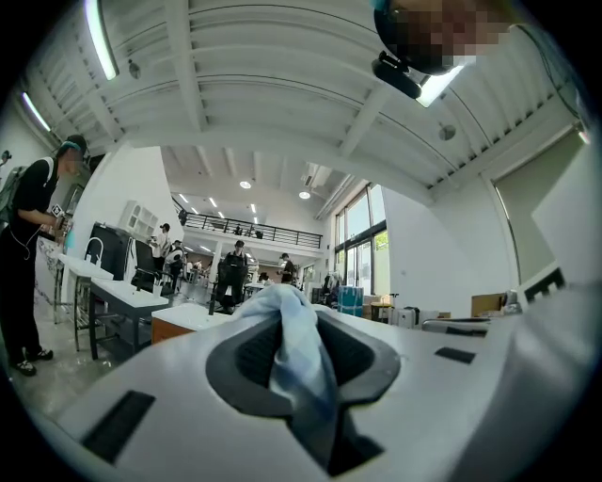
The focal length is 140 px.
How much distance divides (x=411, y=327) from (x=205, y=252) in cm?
908.6

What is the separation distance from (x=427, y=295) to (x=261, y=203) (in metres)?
7.119

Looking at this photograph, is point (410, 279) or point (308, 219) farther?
point (308, 219)

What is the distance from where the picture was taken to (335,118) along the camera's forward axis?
1.347 m

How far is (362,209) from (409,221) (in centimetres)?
266.3

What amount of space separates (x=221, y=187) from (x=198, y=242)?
321.0 centimetres

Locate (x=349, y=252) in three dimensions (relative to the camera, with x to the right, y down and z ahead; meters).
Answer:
(2.042, 0.488, 5.714)

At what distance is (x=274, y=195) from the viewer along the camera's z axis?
712.0cm

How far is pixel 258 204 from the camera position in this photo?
6.888 m

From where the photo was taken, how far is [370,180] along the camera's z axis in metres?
1.930

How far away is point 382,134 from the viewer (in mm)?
1413

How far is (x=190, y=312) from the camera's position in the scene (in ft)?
3.035

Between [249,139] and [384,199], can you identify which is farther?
[384,199]

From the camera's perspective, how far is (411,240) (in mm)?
2577

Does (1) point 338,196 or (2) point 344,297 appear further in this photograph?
(1) point 338,196

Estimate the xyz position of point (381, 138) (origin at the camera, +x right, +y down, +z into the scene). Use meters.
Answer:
(1.062, -1.339, 1.479)

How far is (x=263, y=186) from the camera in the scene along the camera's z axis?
706.7cm

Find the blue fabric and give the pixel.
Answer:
[293,354]
